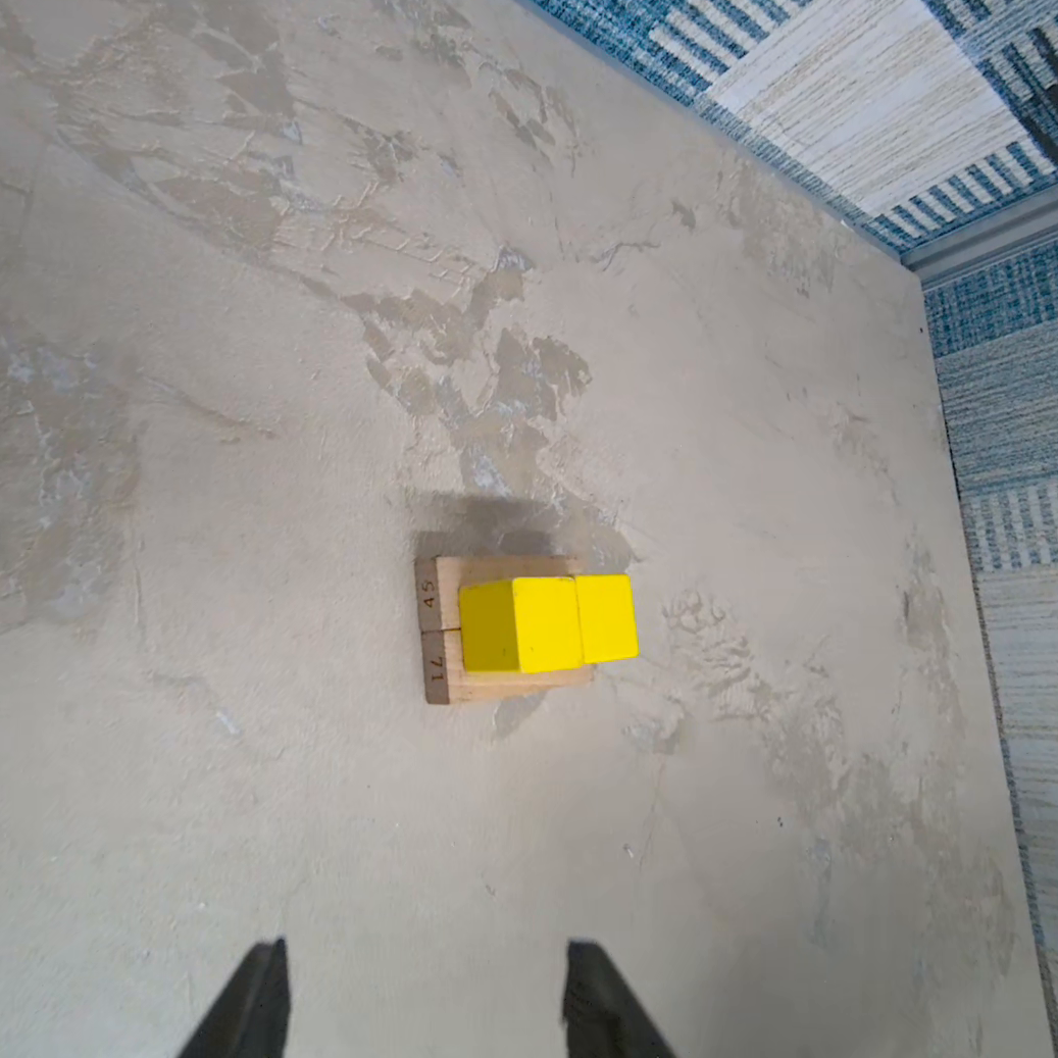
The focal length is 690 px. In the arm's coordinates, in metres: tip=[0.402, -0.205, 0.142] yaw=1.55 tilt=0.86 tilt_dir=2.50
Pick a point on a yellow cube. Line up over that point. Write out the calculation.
Yellow cube: pixel (517, 617)
Spot straight below the gripper: (169, 793)
Gap right in the picture ~ 0.096 m
Gap up in the picture ~ 0.048 m
Picture right, in the arm's axes = (cos(yaw), sin(yaw)) = (cos(1.55), sin(1.55)) = (0.021, 1.000)
Picture up, in the arm's axes = (-sin(yaw), cos(yaw)) = (-1.000, 0.021)
Move = gap right * picture right + gap up * picture up = 0.096 * (0.021, 1.000) + 0.048 * (-1.000, 0.021) = (-0.046, 0.097) m
Target = tip + move = (0.402, -0.205) + (-0.046, 0.097) = (0.356, -0.108) m
Distance to move = sqrt((-0.046)**2 + 0.097**2) = 0.107 m
Already lined up (within 0.02 m)? 0.107 >= 0.02, so no
